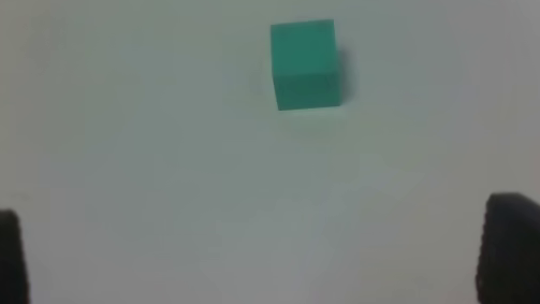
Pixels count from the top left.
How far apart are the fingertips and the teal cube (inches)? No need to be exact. 11 inches
